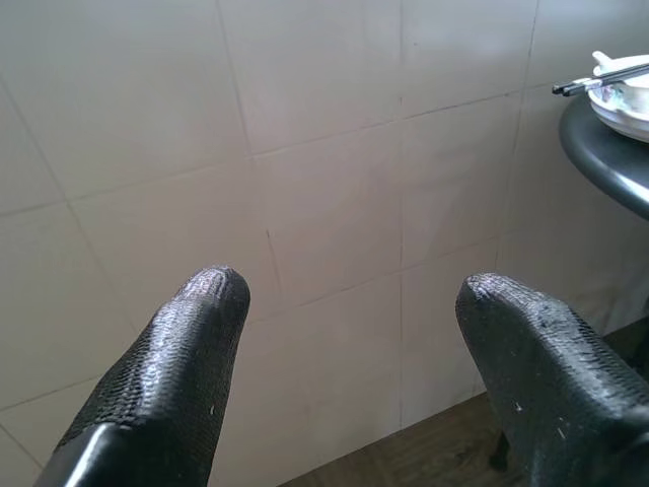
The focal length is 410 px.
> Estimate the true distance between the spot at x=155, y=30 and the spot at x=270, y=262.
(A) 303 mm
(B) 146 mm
A
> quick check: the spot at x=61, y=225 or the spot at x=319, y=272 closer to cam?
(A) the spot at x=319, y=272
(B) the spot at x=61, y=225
B
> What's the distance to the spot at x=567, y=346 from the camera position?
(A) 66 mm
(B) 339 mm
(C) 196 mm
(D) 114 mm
A
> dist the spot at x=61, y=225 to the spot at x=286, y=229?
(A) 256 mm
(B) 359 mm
A
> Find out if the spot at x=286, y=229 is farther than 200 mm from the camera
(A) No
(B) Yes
B
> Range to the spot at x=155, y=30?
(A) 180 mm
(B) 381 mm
B
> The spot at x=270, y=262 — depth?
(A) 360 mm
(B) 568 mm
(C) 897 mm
B
